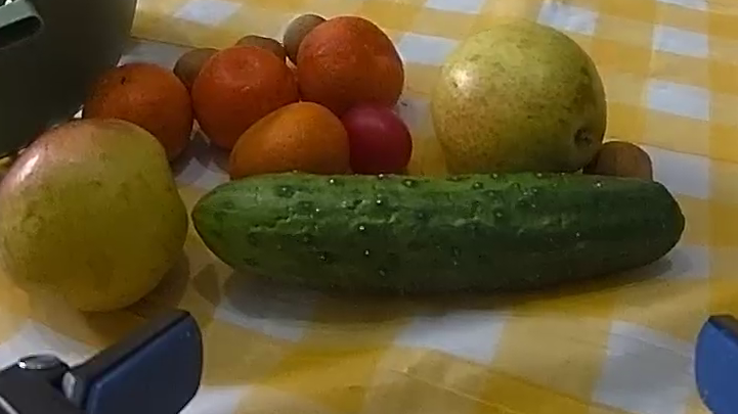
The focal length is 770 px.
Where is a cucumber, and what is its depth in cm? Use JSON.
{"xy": [357, 231], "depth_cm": 23.4}
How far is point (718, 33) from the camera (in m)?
0.416
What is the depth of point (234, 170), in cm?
26.9
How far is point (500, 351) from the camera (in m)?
0.226
